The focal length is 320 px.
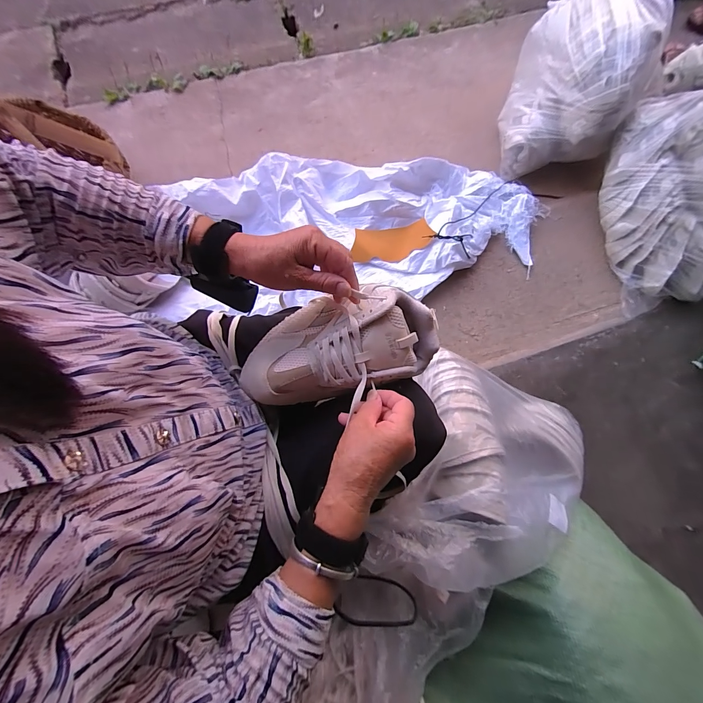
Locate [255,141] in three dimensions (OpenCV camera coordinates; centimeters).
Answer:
(-30.8, -67.1, 101.8)

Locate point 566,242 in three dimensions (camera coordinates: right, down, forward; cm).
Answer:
(62.8, -31.8, 92.8)

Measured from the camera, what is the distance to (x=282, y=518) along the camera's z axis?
14.65 inches

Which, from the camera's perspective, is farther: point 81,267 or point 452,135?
point 452,135

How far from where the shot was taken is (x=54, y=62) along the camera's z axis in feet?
3.69

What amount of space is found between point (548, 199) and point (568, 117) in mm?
213

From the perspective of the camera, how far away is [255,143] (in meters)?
1.01

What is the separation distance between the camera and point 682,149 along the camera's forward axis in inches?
31.36

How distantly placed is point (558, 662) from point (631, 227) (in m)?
0.98

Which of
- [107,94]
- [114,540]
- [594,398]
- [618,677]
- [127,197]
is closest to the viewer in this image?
[114,540]

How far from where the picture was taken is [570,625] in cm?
47.9

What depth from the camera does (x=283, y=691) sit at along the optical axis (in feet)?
0.78

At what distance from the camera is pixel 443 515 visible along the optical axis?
0.51m

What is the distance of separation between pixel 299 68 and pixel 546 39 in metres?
0.77

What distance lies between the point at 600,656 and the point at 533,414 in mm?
386

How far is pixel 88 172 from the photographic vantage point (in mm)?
281

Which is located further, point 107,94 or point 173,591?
point 107,94

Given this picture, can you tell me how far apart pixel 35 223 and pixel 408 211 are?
0.82 meters

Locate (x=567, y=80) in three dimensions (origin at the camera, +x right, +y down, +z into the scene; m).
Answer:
(0.576, -0.722, 0.848)

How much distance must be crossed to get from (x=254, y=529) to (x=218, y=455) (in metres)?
0.12

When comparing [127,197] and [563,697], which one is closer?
[127,197]

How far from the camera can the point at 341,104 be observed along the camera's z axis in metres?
1.06

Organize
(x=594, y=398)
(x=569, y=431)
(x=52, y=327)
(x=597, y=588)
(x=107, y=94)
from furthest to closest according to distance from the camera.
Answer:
(x=107, y=94) → (x=594, y=398) → (x=569, y=431) → (x=597, y=588) → (x=52, y=327)
